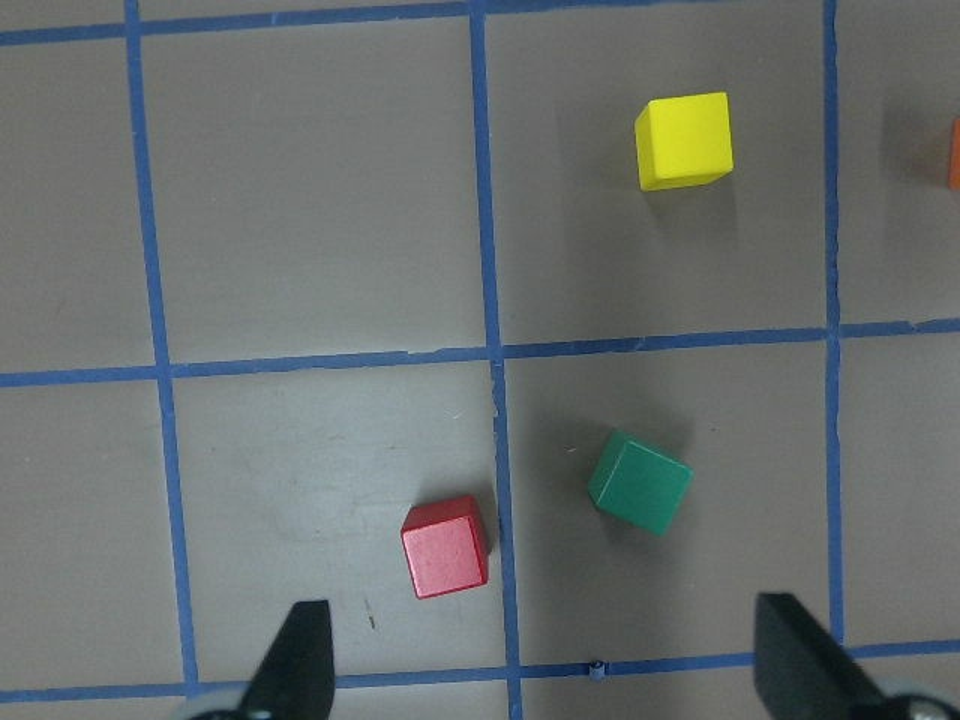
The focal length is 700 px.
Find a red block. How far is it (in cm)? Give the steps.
Pixel: (444, 543)
Edge pixels: (435, 503), (455, 590)
Size in pixels = √((455 − 435)² + (590 − 503)²) = 89 px
Real size ≈ 6.0 cm
Distance = focal length × real size / size in pixels = 700 × 6.0 / 89 = 47.2 cm
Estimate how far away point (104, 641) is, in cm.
52.7
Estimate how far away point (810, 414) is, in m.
0.501
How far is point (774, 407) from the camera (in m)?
0.501
